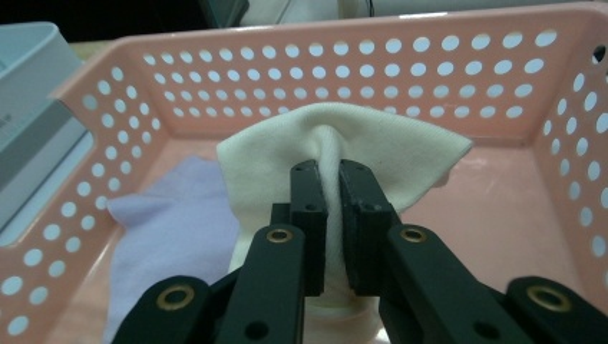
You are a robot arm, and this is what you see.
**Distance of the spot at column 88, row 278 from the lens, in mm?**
about 191 mm

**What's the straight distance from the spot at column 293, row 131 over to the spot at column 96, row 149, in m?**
about 0.157 m

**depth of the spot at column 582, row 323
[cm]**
about 5.0 cm

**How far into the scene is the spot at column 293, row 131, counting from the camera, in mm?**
about 110 mm

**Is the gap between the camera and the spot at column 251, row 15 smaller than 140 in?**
yep

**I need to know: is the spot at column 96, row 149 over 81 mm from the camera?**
yep

